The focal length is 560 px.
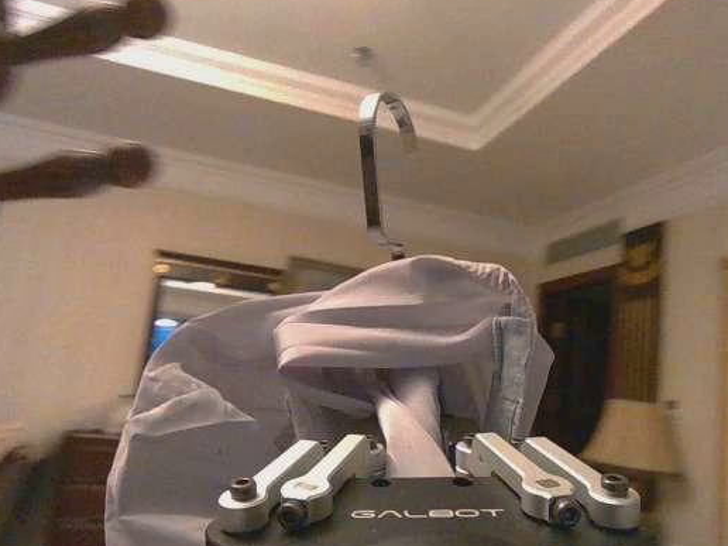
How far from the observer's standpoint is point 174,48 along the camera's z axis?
2.480m

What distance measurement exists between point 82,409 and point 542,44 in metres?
2.915

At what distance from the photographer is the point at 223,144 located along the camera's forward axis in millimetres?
3216

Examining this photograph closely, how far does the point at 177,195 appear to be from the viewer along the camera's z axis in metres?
3.397

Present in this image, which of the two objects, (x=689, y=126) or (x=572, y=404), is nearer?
(x=689, y=126)

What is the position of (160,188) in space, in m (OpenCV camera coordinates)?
(-1.217, -0.503, 3.378)

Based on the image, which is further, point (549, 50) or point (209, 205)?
point (209, 205)

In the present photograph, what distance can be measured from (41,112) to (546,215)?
120.48 inches

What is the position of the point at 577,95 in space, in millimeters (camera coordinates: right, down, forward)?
(874, -725, 2275)

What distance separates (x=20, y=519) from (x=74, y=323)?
1.036 metres

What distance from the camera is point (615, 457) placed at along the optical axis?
7.793ft

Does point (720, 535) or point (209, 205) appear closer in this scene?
point (720, 535)

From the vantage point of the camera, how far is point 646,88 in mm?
2177

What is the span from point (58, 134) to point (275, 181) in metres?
1.251

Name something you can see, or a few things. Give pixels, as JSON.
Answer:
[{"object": "hook", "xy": [370, 168]}, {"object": "clothes", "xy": [336, 395]}]

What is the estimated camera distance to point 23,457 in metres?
2.347

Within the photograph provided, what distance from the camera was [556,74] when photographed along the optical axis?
7.207ft

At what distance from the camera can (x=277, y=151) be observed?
3.214m
